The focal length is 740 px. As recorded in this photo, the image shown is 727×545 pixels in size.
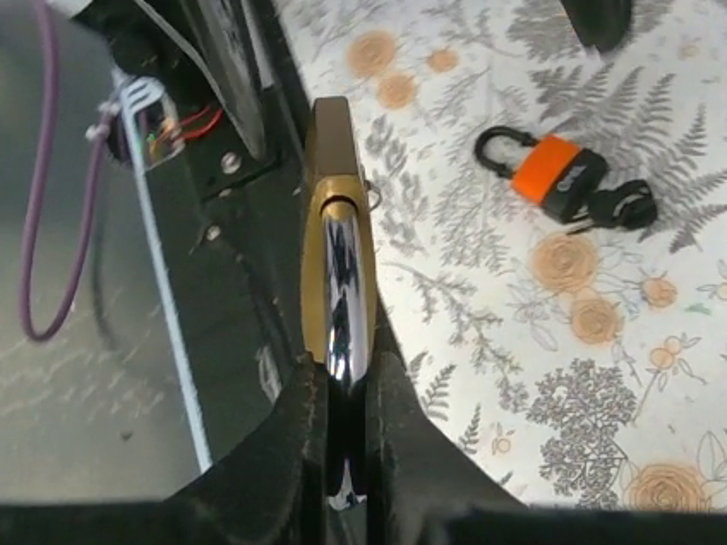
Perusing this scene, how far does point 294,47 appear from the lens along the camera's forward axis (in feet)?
1.883

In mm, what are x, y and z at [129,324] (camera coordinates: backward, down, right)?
(-539, 38, -171)

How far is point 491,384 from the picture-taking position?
44.4 centimetres

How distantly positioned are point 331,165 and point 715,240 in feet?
1.119

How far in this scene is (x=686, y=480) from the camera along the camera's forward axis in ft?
1.296

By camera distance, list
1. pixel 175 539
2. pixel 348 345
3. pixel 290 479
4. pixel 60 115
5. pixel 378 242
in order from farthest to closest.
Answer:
pixel 60 115
pixel 378 242
pixel 348 345
pixel 290 479
pixel 175 539

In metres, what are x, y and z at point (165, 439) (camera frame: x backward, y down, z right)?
(-0.500, 0.113, -0.134)

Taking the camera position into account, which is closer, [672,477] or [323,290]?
[323,290]

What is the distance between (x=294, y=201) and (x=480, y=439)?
0.210 m

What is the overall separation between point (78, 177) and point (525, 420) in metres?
0.404

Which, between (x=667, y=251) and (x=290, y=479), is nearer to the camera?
(x=290, y=479)

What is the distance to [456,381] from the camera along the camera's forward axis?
451 millimetres

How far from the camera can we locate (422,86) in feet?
1.722

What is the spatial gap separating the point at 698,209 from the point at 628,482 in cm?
16.4

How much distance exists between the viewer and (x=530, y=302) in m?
0.452

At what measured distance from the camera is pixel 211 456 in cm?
48.4

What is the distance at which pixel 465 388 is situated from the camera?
44.8cm

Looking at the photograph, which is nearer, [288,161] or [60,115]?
[288,161]

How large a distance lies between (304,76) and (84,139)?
19.7 cm

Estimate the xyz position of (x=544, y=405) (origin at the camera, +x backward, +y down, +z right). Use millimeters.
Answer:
(-430, 77, 104)

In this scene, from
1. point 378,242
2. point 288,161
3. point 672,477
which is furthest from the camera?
point 288,161

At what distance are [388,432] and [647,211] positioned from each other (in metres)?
0.382

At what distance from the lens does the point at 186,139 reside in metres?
0.570
